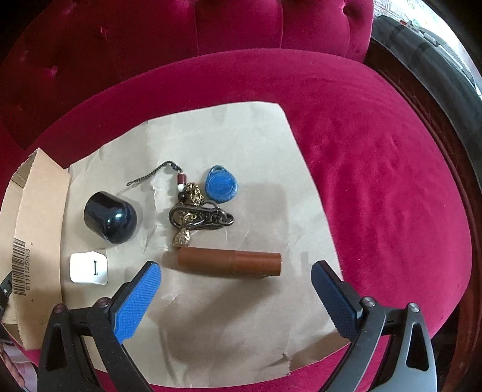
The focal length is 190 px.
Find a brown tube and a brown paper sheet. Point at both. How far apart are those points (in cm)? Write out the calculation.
Brown tube: pixel (216, 261), depth ≈ 12.1 cm
Brown paper sheet: pixel (206, 331), depth ≈ 11.1 cm
Difference across the image ≈ 5.2 cm
Depth difference = 12.1 - 11.1 = 1.0 cm
Total distance = √(difference across the image² + depth difference²) = √(5.2² + 1.0²) = 5.3 cm
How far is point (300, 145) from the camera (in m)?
0.167
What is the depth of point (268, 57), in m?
0.240
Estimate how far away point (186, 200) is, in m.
0.145
